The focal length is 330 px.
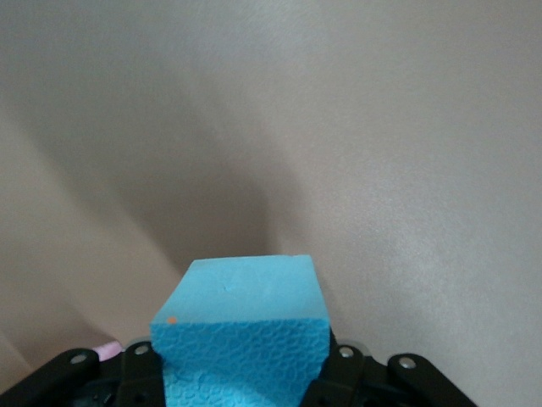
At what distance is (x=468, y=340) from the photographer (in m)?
0.218

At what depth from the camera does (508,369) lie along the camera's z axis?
0.723 feet

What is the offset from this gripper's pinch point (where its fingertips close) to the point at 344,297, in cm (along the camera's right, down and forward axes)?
(5.7, -0.3, 5.3)

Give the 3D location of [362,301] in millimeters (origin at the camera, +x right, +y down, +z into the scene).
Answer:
(58, 62, 217)

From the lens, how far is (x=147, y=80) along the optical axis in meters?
0.194

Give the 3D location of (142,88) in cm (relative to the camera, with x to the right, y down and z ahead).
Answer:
(-7.8, -7.1, 19.5)

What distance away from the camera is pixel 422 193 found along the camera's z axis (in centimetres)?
19.8

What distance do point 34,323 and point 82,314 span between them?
40 millimetres

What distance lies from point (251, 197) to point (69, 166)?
12.0 centimetres

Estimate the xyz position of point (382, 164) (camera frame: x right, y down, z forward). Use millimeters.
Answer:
(65, -25, 195)

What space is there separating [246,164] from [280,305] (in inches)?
4.28

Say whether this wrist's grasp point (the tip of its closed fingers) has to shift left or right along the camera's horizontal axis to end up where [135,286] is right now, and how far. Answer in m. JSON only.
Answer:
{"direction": "left", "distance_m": 0.086}

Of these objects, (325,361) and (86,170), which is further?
(86,170)

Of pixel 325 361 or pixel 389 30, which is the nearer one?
pixel 325 361

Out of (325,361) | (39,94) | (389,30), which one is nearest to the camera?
(325,361)

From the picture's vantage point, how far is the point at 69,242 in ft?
0.729

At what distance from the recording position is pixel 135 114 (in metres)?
0.199

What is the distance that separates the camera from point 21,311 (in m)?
0.238

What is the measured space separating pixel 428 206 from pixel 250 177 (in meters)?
0.110

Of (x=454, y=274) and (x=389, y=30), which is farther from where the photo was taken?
(x=454, y=274)

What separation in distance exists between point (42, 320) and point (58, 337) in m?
0.017

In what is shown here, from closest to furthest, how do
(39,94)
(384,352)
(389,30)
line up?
(389,30)
(39,94)
(384,352)

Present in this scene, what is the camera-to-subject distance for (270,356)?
0.105m

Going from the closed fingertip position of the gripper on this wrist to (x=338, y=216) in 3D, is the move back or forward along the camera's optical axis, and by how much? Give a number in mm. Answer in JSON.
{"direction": "forward", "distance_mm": 40}

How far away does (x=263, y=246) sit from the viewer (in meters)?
0.213

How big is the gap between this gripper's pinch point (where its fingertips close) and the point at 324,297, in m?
0.070

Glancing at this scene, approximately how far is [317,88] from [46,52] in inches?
6.40
